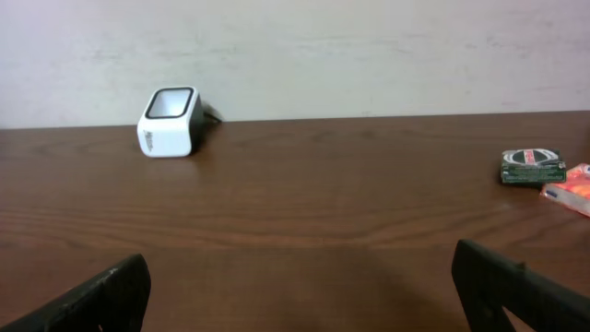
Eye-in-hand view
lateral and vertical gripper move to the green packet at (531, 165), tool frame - 29.4 centimeters to the right, 8.2 centimeters down
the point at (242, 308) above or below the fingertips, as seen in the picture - below
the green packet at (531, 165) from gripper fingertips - 40.3 centimeters
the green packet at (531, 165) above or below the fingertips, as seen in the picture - above
